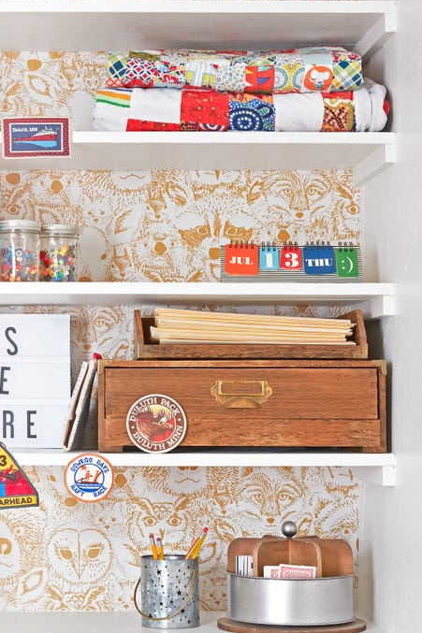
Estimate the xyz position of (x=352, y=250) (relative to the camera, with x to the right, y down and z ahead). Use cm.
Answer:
(25, -12, 206)

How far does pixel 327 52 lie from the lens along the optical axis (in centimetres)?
205

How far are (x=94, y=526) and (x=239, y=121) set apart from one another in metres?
0.81

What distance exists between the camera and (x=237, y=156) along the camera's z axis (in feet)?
6.91

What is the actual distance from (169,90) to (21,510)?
0.83 metres

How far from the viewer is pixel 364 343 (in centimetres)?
203

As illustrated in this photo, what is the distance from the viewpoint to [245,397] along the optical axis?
1.96 meters

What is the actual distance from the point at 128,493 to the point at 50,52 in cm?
87

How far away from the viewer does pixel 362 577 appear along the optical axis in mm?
2199

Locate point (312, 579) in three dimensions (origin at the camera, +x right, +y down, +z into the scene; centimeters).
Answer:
(18, 46, 197)

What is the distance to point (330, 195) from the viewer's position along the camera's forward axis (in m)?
2.25

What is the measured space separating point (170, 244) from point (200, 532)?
56 cm

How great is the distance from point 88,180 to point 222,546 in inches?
29.7

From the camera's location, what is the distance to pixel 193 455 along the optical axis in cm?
194

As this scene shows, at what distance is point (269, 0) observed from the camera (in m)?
2.07

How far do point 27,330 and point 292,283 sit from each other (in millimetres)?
497

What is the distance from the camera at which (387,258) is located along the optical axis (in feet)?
6.69

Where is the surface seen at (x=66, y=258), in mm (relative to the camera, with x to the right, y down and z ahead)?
(-259, -104, 2046)
